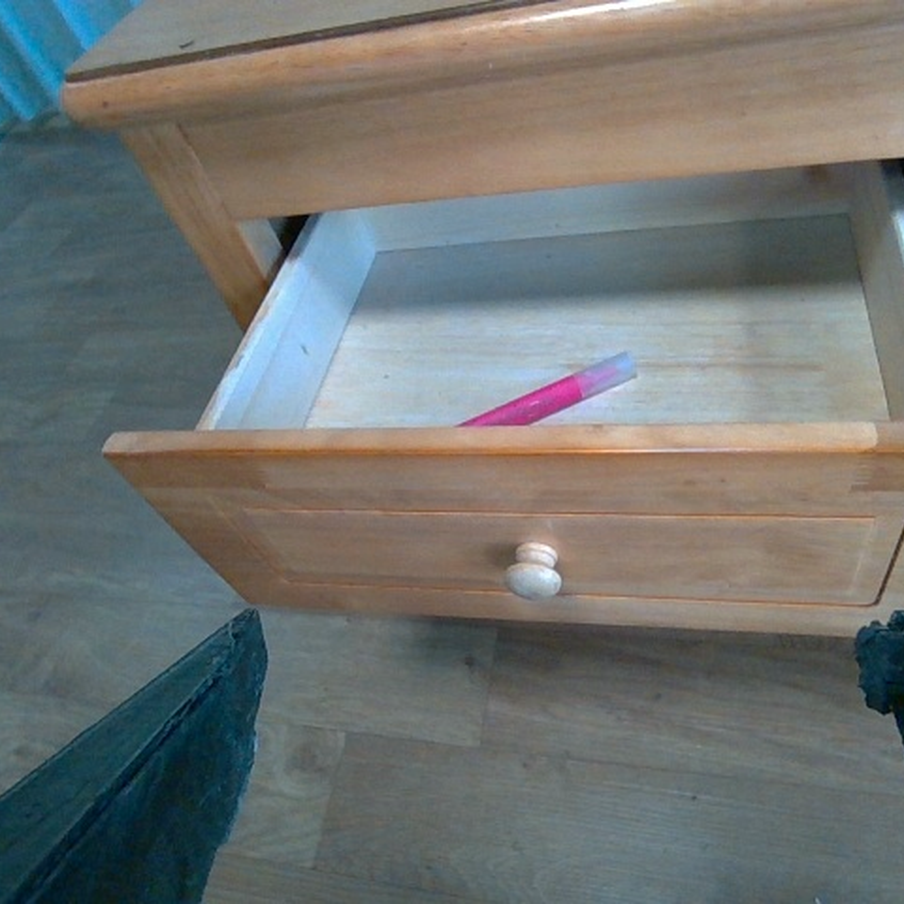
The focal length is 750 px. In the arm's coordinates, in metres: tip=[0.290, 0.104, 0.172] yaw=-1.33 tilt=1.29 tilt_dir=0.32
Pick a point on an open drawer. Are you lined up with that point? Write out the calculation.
Open drawer: at (705, 554)
Where the gripper would land if lowered straight down: below the picture
Error right in the picture ≈ 0.038 m
Error up in the picture ≈ 0.134 m
Picture right, in the arm's axes = (cos(yaw), sin(yaw)) = (cos(-1.33), sin(-1.33)) = (0.238, -0.971)
Picture up, in the arm's axes = (-sin(yaw), cos(yaw)) = (0.971, 0.238)
Move = error right × picture right + error up × picture up = 0.038 × (0.238, -0.971) + 0.134 × (0.971, 0.238) = (0.139, -0.005) m
New position = tip + move = (0.290, 0.104) + (0.139, -0.005) = (0.429, 0.099) m
Distance to move = √(0.139² + (-0.005)²) = 0.139 m
Lined up (within 0.02 m)? 0.139 ≥ 0.02, so no
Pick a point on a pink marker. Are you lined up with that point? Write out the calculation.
Pink marker: at (554, 392)
Where the gripper would land if lowered straight down: below the picture
Error right in the picture ≈ -0.024 m
Error up in the picture ≈ 0.268 m
Picture right, in the arm's axes = (cos(yaw), sin(yaw)) = (cos(-1.33), sin(-1.33)) = (0.238, -0.971)
Picture up, in the arm's axes = (-sin(yaw), cos(yaw)) = (0.971, 0.238)
Move = error right × picture right + error up × picture up = -0.024 × (0.238, -0.971) + 0.268 × (0.971, 0.238) = (0.255, 0.087) m
New position = tip + move = (0.290, 0.104) + (0.255, 0.087) = (0.545, 0.191) m
Distance to move = √(0.255² + 0.087²) = 0.269 m
Lined up (within 0.02 m)? 0.269 ≥ 0.02, so no
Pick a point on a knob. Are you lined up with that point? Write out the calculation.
Knob: at (533, 569)
Where the gripper would land if lowered straight down: below the picture
Error right in the picture ≈ -0.034 m
Error up in the picture ≈ 0.132 m
Picture right, in the arm's axes = (cos(yaw), sin(yaw)) = (cos(-1.33), sin(-1.33)) = (0.238, -0.971)
Picture up, in the arm's axes = (-sin(yaw), cos(yaw)) = (0.971, 0.238)
Move = error right × picture right + error up × picture up = -0.034 × (0.238, -0.971) + 0.132 × (0.971, 0.238) = (0.120, 0.064) m
New position = tip + move = (0.290, 0.104) + (0.120, 0.064) = (0.410, 0.168) m
Distance to move = √(0.120² + 0.064²) = 0.136 m
Lined up (within 0.02 m)? 0.136 ≥ 0.02, so no
